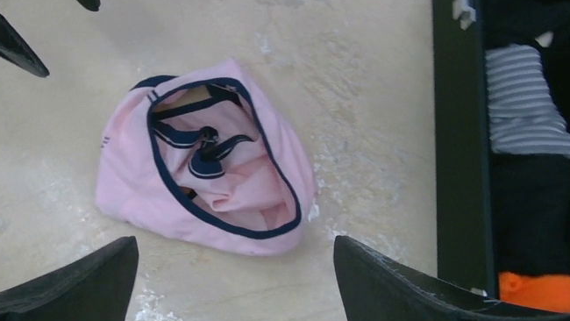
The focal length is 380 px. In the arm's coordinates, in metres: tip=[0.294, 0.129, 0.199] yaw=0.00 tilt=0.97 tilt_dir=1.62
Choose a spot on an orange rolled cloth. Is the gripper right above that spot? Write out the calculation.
Orange rolled cloth: at (550, 290)
Going straight down, the gripper lands at: (249, 240)
Gap right in the picture: about 0.204 m
Gap up in the picture: about -0.036 m
Picture right, in the arm's axes = (cos(yaw), sin(yaw)) = (cos(0.00), sin(0.00)) = (1.000, 0.000)
Picture up, in the arm's axes = (-sin(yaw), cos(yaw)) = (0.000, 1.000)
Move = gap right * picture right + gap up * picture up = 0.204 * (1.000, 0.000) + (-0.036) * (0.000, 1.000) = (0.204, -0.036) m
New position = tip + move = (0.294, 0.129) + (0.204, -0.036) = (0.498, 0.093) m
Length of the move = sqrt(0.204^2 + (-0.036)^2) = 0.207 m
Lined up (within 0.02 m)? 0.207 >= 0.02, so no
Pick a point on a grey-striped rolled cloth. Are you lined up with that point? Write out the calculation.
Grey-striped rolled cloth: at (524, 100)
Going straight down, the gripper lands at: (249, 240)
Gap right in the picture: about 0.214 m
Gap up in the picture: about 0.101 m
Picture right, in the arm's axes = (cos(yaw), sin(yaw)) = (cos(0.00), sin(0.00)) = (1.000, 0.000)
Picture up, in the arm's axes = (-sin(yaw), cos(yaw)) = (0.000, 1.000)
Move = gap right * picture right + gap up * picture up = 0.214 * (1.000, 0.000) + 0.101 * (0.000, 1.000) = (0.214, 0.101) m
New position = tip + move = (0.294, 0.129) + (0.214, 0.101) = (0.508, 0.230) m
Length of the move = sqrt(0.214^2 + 0.101^2) = 0.237 m
Lined up (within 0.02 m)? 0.237 >= 0.02, so no
